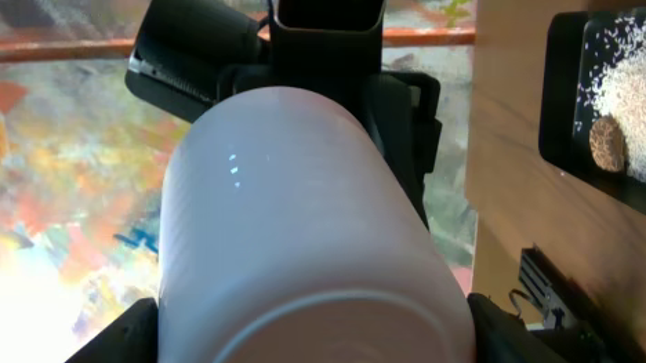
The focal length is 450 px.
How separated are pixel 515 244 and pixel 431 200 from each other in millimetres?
315

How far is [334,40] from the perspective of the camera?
0.604ft

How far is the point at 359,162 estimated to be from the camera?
0.116 m

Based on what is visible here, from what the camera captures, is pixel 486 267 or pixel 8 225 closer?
pixel 486 267

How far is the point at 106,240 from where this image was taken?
111.6 centimetres

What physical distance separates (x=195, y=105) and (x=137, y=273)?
1015 millimetres

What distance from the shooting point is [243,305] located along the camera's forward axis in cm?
8.0

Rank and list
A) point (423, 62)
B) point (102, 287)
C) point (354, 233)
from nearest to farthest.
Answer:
point (354, 233), point (423, 62), point (102, 287)

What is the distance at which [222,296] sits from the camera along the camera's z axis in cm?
8.1

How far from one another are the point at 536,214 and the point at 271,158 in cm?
69.8

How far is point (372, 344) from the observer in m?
0.085

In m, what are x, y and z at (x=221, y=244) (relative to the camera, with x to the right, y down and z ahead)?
(-0.020, 0.013, 0.090)

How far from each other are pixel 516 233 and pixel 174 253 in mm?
789

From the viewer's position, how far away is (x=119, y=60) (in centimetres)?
95.9

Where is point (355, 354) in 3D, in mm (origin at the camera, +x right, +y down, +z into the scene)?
(6, 33, 85)

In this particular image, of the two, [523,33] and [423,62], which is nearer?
[523,33]

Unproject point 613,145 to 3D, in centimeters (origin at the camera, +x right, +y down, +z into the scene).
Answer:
(31.6, -3.9, 48.6)

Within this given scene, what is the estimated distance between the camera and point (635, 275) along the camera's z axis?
1.614ft

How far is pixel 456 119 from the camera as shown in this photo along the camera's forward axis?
1.014 meters

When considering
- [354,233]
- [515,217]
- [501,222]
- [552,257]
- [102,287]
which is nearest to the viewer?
[354,233]

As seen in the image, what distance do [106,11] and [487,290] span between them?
39.95 inches

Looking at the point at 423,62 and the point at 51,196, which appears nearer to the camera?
the point at 423,62

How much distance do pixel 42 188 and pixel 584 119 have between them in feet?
3.694
